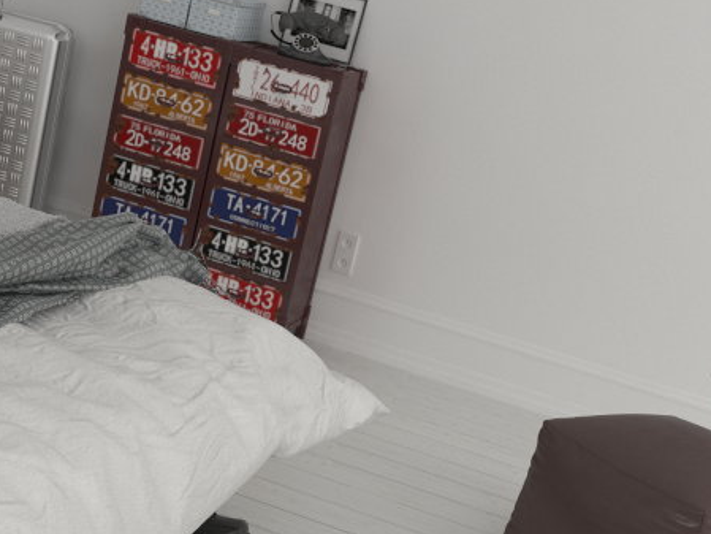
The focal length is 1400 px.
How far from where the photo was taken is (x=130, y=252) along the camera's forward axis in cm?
302

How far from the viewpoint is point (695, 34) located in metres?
4.38

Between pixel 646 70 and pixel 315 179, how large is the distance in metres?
1.09

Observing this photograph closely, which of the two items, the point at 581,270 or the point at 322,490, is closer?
the point at 322,490

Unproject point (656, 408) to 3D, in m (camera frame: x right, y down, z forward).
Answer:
(0.98, 0.46, 4.57)

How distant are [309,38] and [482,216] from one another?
802 mm

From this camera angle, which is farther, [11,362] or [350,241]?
[350,241]

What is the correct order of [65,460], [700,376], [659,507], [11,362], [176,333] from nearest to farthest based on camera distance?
[65,460], [11,362], [176,333], [659,507], [700,376]

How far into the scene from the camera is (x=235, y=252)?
4.62m

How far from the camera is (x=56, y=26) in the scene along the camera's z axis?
4783mm

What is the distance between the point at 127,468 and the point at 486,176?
2.62 metres

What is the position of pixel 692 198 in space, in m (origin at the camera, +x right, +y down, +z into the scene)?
(1.06, -0.21, 4.45)

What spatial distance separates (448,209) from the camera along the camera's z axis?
468 centimetres

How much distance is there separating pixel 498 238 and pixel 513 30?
665 millimetres

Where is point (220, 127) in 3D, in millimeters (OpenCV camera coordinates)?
(-434, -446, 4567)

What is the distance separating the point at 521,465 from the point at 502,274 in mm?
788

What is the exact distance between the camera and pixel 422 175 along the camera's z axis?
185 inches

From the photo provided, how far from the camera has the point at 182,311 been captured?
286 cm

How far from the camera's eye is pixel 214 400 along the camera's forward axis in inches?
101

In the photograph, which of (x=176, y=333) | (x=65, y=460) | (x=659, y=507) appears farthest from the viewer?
(x=659, y=507)

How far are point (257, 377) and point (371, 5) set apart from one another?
2205 mm

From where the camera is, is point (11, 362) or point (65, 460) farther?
point (11, 362)

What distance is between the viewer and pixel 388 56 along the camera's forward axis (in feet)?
15.3
